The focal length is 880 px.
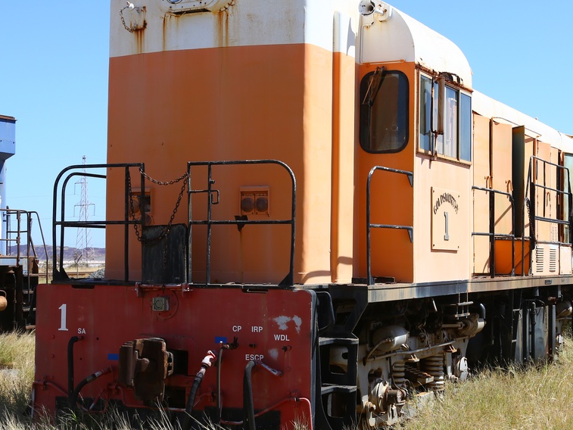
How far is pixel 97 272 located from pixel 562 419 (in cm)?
671

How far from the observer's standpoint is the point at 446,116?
8584 millimetres

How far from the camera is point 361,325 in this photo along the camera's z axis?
301 inches

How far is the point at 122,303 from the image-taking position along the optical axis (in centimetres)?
743

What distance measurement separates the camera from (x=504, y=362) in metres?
10.6

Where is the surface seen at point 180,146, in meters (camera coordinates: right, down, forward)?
(-0.93, -0.61, 7.82)

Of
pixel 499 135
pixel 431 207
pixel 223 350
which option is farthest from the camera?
pixel 499 135

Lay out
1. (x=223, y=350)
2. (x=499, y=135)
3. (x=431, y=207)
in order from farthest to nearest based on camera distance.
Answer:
1. (x=499, y=135)
2. (x=431, y=207)
3. (x=223, y=350)

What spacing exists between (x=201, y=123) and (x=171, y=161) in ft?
1.46

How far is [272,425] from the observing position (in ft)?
22.5

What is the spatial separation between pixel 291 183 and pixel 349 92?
43.8 inches

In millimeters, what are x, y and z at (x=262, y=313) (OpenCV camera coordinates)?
(-185, 757, 6798)

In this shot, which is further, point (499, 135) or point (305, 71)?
point (499, 135)

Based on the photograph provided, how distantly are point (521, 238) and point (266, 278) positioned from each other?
4422 mm

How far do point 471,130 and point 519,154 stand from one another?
3.02m

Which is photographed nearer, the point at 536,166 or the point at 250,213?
the point at 250,213

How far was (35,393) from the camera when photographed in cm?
789

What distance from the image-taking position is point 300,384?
6681 millimetres

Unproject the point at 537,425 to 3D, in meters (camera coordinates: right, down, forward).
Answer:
(2.07, 1.74, 7.14)

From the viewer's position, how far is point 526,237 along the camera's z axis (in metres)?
11.3

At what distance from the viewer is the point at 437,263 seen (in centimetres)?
846

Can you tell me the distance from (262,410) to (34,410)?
2.25 metres

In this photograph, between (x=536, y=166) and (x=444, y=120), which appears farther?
(x=536, y=166)
